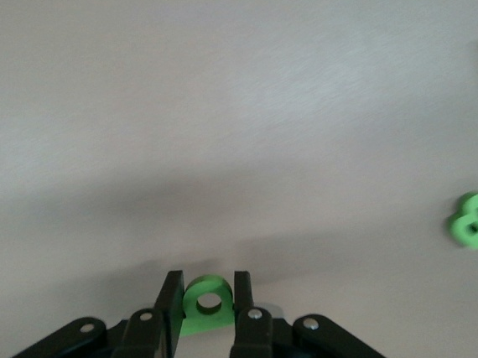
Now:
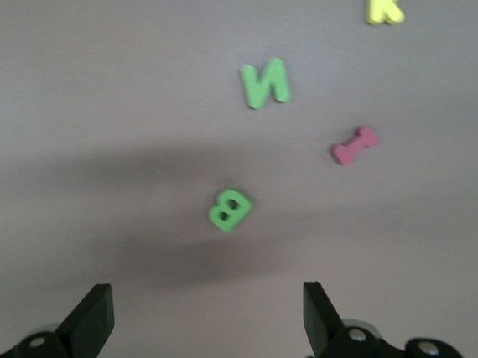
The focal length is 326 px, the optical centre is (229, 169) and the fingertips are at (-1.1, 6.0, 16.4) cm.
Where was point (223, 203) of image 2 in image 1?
[473, 210]
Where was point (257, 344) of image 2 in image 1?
out of view
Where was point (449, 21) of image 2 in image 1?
out of view
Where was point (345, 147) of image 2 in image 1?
out of view
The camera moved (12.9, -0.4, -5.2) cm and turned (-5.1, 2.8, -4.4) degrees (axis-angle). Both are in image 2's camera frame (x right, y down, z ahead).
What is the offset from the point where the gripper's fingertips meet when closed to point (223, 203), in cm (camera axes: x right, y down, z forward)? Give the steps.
Match in image 1: (473, 210)
Lens distortion: small
Without the rotation = (473, 210) rotated by (5.1, -2.8, 4.4) degrees = (444, 197)
Parallax in x = 444 - 223 = 221 px
Pixels from centre = 444 - 229 = 215 px
Depth = (focal length * move right - pixels from centre * move ahead) / parallax = (326 * 12.9 - 215 * (-5.2)) / 221 = (4205.4 - (-1118)) / 221 = 5323.4 / 221 = 24.1 cm
Right of the camera = (x - centre x) * depth / focal length = (223 - 229) * 24.1 / 326 = -0.4 cm
Down from the camera = (y - centre y) * depth / focal length = (203 - 169) * 24.1 / 326 = 2.5 cm
Offset = (right, down, depth) - fingertips = (-0.4, 2.5, 24.1) - (-1.1, 6.0, 16.4) = (0.7, -3.5, 7.7) cm
Between the fingers? no
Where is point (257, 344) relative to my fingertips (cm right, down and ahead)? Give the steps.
Match in image 1: out of view, so can't triangulate
Depth by eye ≈ 28.0 cm
Right of the camera = (x - centre x) * depth / focal length = (257 - 229) * 28.0 / 326 = 2.4 cm
Down from the camera = (y - centre y) * depth / focal length = (344 - 169) * 28.0 / 326 = 15.0 cm
Offset = (right, down, depth) - fingertips = (2.4, 15.0, 28.0) - (-1.1, 6.0, 16.4) = (3.5, 9.0, 11.6) cm
Between the fingers? no
